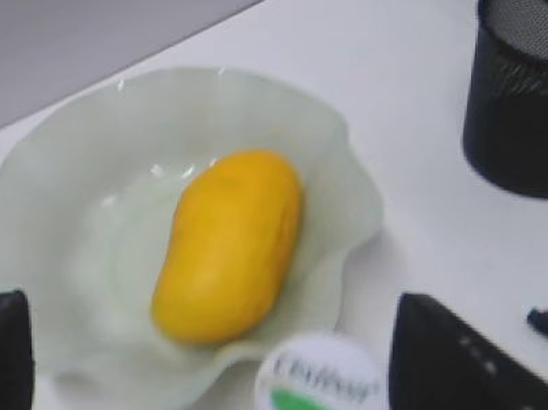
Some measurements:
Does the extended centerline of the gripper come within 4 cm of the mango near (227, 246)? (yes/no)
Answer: no
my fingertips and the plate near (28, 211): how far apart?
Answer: 27.6 cm
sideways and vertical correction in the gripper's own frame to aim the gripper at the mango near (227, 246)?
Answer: right by 1.3 cm and down by 7.7 cm
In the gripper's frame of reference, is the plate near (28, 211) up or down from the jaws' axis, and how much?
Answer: down by 8.7 cm
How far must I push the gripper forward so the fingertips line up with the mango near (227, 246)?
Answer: 18.4 cm
